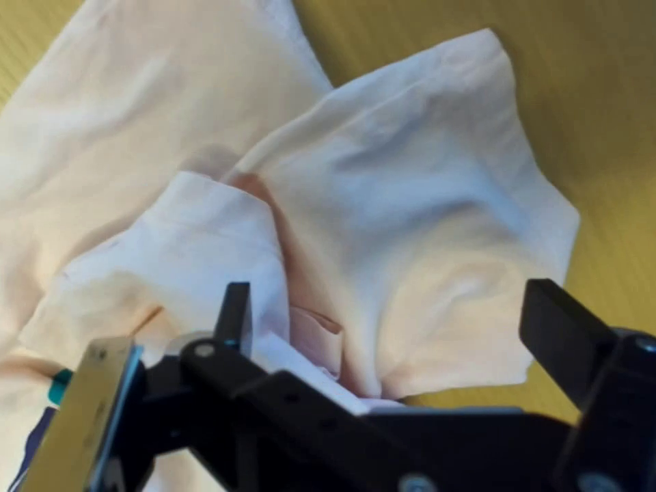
Which is farther from the spot the photo was taken from, point <635, 259> or point <609, 59>? -> point <635, 259>
Estimate the real-world distance between point <206, 57> and point <61, 79>. I need it in cm. Digits only. -> 5.8
Depth to point <574, 70>, please. I need it in cm. Digits only. -> 20.1
What's the distance from my viewpoint to point <206, 57>? I need it in cm. Digits only. -> 18.9
Tell me how far into the scene point <628, 85> sits, measured from the camera. I need it in cm. Digits only. -> 20.4
I want to know how far point <458, 252> is from the camera. I need it in cm. Digits only. -> 21.8
